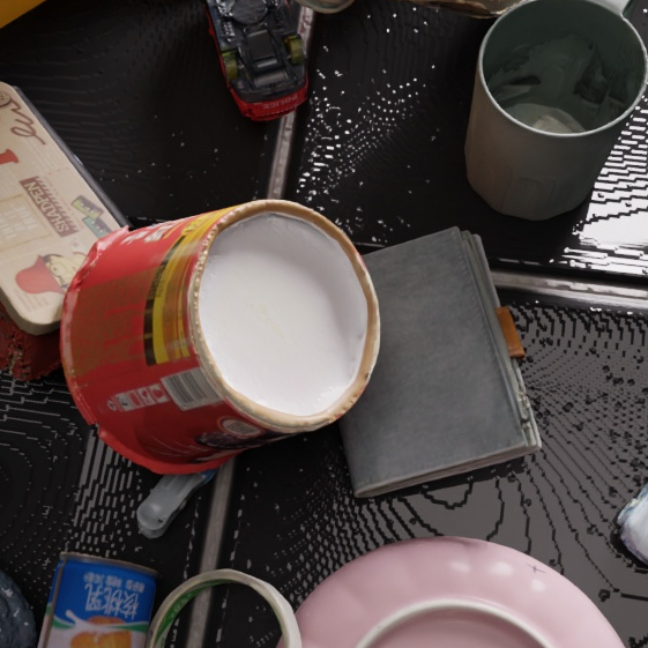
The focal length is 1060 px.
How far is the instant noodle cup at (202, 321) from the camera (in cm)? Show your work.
Edge pixels: (60, 333), (381, 333)
Actual span ≈ 15.9 cm
Span in pixels = 381 − 60 = 321 px
Distance from the camera = focal length × actual span ÷ span in pixels = 1060 × 15.9 ÷ 321 = 52.5 cm
